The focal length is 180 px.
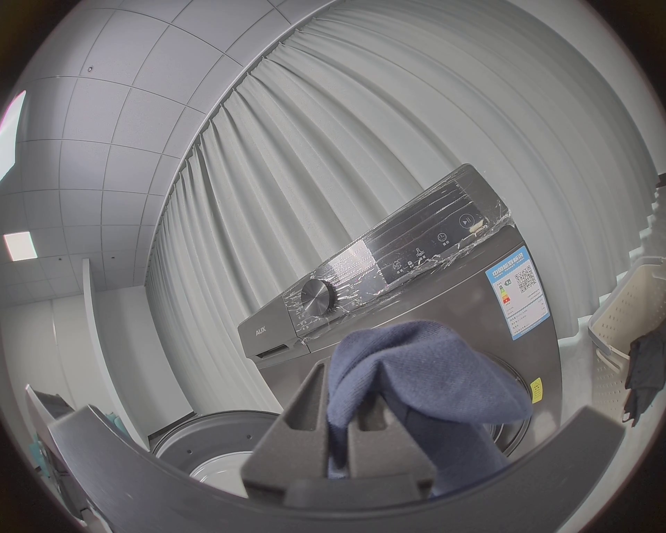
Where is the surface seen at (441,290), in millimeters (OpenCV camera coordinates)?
(139, 32, 212)

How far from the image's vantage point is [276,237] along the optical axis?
3.315ft

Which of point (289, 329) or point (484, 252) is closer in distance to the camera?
point (484, 252)

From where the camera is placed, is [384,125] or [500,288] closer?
[500,288]

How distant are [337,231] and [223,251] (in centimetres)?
88.3

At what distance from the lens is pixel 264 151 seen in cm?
100.2

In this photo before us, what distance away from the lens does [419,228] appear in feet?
0.72

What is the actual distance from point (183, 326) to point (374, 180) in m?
2.63

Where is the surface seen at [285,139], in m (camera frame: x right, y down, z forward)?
(-0.305, -0.803, 0.979)

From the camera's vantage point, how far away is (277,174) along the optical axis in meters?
0.97

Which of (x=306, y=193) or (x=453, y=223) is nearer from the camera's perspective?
(x=453, y=223)

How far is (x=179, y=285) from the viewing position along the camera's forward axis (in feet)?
5.64

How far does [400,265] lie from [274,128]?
4.286 ft

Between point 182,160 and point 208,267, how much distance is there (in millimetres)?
1482

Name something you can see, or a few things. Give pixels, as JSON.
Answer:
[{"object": "dark garment", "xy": [646, 374]}]

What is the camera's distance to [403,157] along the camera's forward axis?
73.0 cm

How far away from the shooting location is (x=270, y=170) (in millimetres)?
1010

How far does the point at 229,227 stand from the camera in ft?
3.77
